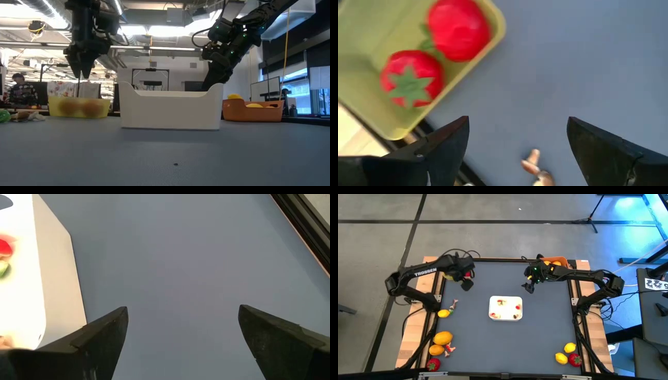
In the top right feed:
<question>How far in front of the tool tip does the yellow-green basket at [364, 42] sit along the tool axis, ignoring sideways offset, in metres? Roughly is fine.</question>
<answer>Roughly 0.14 m.</answer>
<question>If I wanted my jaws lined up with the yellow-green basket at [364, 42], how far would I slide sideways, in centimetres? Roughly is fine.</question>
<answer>Estimate: 20 cm left.</answer>
